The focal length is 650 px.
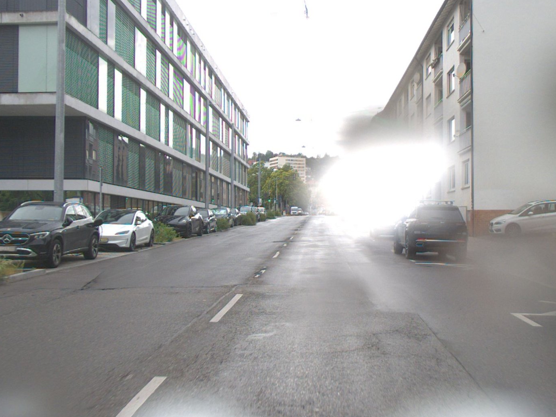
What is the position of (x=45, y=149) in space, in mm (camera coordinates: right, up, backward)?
(-11777, 2825, -33803)

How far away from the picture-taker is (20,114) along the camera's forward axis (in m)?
32.2

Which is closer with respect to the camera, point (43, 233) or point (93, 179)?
point (43, 233)

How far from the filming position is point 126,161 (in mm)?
39969

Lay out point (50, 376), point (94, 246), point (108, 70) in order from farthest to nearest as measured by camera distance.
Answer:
point (108, 70), point (94, 246), point (50, 376)

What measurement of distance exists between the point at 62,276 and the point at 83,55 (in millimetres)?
19158

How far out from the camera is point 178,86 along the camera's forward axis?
2169 inches

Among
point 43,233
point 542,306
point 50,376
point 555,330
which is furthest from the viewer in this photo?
point 43,233

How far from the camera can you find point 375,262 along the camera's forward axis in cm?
2058

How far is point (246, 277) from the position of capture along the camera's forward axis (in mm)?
15890

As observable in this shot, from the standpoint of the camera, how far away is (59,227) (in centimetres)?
1813

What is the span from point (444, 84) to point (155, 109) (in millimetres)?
20566

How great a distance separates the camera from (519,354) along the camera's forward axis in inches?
299

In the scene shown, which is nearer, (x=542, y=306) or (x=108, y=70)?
(x=542, y=306)

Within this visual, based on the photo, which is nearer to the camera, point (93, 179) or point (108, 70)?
point (93, 179)

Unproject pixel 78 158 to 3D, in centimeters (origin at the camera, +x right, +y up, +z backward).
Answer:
(-1009, 239, -3369)

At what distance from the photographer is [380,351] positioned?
7.57 meters

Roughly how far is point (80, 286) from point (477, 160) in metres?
23.0

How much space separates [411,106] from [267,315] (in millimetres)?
47245

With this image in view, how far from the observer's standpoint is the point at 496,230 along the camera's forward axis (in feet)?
100

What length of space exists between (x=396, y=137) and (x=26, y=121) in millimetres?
39724

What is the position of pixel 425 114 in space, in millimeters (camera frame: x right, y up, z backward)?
(10864, 6603, -47480)

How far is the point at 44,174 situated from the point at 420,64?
28058 mm
